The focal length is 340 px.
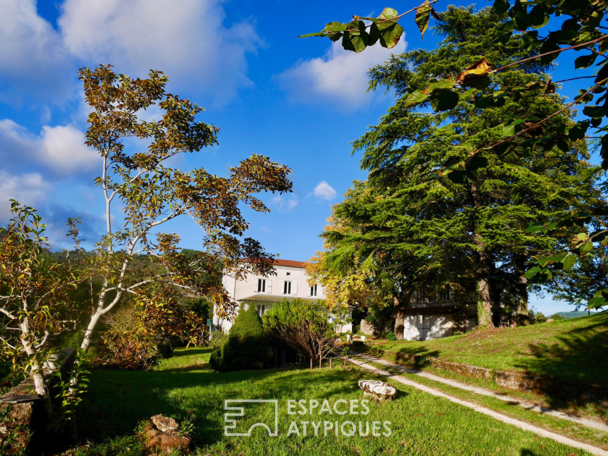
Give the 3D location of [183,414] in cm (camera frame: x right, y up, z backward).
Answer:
(-247, -381, -691)

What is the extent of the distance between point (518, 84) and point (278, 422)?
17.5m

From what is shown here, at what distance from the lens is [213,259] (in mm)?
6326

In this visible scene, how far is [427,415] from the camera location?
755 centimetres

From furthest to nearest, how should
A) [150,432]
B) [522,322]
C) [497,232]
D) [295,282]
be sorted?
[295,282] → [522,322] → [497,232] → [150,432]

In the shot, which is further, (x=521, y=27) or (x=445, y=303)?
(x=445, y=303)

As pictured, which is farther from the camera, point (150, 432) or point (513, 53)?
point (513, 53)

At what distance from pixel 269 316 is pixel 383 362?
6.40 metres

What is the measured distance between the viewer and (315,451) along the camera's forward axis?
5.34m

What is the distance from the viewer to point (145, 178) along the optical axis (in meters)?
6.50

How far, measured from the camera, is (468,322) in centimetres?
2904

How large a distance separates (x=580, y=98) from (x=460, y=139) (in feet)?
51.9

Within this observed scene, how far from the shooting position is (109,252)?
247 inches

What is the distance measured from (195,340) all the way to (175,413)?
2.35 meters

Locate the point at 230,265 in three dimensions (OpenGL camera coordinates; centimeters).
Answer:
(-137, -70, -630)

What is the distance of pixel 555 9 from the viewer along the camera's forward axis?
6.42ft

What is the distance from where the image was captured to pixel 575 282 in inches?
764

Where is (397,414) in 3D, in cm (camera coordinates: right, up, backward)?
(207, -415, -748)

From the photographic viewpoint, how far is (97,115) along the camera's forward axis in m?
7.18

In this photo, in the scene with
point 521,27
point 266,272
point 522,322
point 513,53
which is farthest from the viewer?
point 522,322

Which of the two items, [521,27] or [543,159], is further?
[543,159]

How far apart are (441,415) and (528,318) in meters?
19.0

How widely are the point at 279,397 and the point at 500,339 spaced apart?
446 inches
